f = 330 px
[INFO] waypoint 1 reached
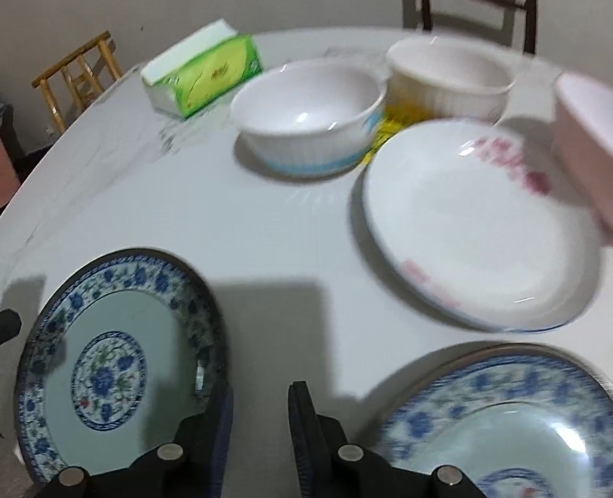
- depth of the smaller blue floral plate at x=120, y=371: 7.2 in
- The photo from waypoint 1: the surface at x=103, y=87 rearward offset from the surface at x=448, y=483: 43.9 in
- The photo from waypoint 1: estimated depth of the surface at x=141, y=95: 18.6 in
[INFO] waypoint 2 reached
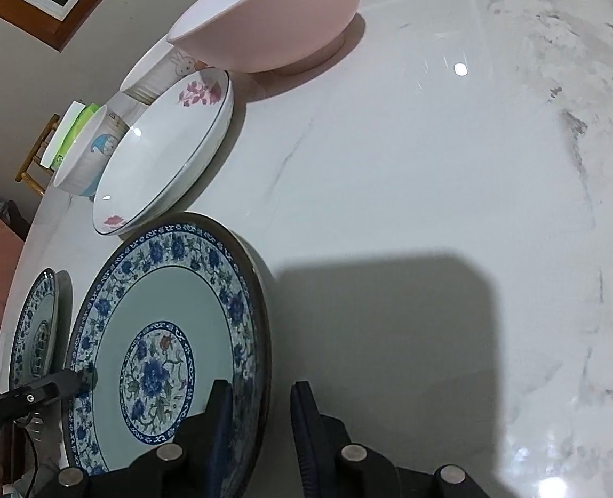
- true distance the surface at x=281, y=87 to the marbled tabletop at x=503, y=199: 7.1 in
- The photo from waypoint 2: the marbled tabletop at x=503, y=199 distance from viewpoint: 4.6 in
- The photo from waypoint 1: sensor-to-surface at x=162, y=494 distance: 2.0 in
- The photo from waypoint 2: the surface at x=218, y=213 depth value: 7.8 in
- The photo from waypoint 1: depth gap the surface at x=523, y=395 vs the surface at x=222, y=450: 2.2 in
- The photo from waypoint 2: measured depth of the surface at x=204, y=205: 8.3 in
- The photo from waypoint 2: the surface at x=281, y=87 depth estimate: 9.1 in
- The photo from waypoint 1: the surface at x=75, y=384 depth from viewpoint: 7.1 in
